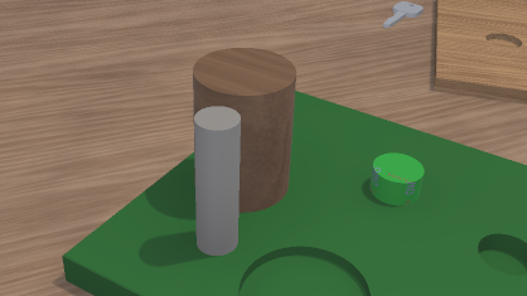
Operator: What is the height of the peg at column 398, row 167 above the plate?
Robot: 0.01m
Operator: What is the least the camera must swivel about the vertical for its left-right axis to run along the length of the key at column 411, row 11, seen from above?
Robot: 54°
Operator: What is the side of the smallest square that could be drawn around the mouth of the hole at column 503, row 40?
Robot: 0.02m
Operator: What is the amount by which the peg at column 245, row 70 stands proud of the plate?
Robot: 0.05m
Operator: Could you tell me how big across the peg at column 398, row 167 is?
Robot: 0.02m
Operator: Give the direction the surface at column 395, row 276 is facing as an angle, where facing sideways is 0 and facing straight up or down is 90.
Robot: 90°
